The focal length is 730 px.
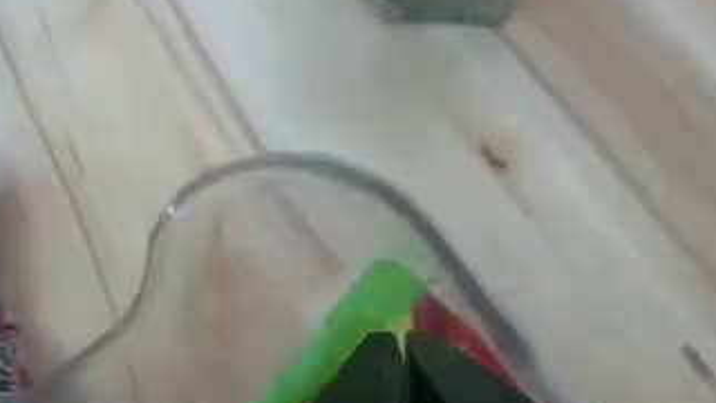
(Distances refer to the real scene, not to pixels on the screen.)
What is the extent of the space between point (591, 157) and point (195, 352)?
133 millimetres

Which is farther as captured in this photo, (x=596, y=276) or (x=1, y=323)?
(x=1, y=323)

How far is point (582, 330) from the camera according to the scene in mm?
189

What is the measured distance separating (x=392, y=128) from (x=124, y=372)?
118 millimetres

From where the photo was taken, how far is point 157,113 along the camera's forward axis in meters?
0.258

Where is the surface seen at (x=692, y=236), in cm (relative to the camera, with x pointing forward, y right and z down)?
(18.6, 8.5, 0.9)

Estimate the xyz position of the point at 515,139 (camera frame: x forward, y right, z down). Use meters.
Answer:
(0.210, 0.045, -0.017)

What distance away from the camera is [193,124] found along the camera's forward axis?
25.1 centimetres

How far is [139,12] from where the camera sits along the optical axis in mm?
275

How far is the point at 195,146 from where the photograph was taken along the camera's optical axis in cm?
24.8

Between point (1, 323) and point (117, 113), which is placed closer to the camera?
point (1, 323)

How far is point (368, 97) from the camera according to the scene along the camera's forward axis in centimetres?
23.0

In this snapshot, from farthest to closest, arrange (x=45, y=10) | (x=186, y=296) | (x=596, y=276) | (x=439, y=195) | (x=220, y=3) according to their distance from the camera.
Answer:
(x=45, y=10) > (x=220, y=3) > (x=186, y=296) > (x=439, y=195) > (x=596, y=276)

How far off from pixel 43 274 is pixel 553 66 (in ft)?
0.614

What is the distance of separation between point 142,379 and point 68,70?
0.126 m

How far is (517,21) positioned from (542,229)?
6.4 centimetres

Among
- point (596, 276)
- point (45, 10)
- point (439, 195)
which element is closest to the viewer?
point (596, 276)

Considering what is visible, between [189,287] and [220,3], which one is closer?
[189,287]

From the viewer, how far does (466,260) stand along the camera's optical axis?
20.5 cm

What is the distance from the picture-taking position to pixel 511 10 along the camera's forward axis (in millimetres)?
221

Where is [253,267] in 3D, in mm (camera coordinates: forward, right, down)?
(228, -33, 21)

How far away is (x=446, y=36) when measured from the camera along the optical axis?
227 mm

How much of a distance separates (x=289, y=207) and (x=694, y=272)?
11.7 cm
